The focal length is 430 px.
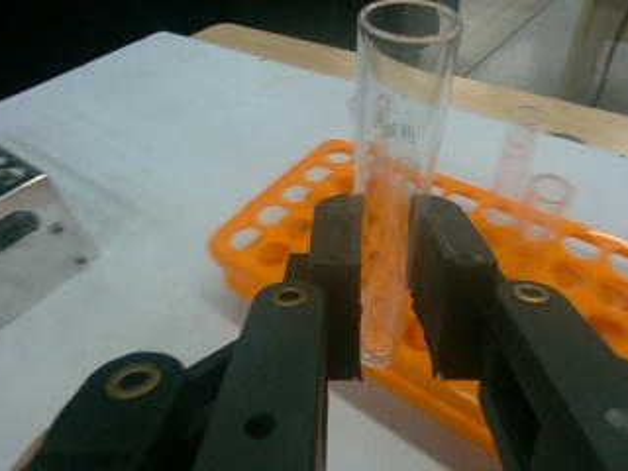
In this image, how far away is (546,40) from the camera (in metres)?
2.032

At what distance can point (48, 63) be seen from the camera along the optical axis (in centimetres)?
71.6

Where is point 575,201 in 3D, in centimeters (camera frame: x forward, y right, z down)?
(29.7, 19.3, -2.5)

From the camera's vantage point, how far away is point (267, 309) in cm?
7.1

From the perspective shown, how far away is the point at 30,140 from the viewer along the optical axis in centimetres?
45.1

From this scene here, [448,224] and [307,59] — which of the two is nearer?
[448,224]

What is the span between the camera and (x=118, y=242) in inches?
13.01

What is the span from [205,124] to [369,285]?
1.256 ft

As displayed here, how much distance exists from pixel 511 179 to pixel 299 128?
0.797ft

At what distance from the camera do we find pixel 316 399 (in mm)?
53

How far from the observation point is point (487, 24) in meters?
2.216

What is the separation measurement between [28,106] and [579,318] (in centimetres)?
58.5

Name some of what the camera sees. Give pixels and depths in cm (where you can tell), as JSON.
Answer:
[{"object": "orange rack", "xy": [627, 295], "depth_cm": 18.9}, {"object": "glass tube", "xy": [399, 148]}]

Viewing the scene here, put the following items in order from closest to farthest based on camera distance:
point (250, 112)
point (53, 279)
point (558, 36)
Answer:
point (53, 279), point (250, 112), point (558, 36)

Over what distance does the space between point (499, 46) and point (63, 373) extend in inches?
90.88

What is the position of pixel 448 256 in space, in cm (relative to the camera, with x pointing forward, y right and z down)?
(7.6, 2.5, 0.4)

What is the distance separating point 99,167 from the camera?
402 millimetres

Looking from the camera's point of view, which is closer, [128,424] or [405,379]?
[128,424]
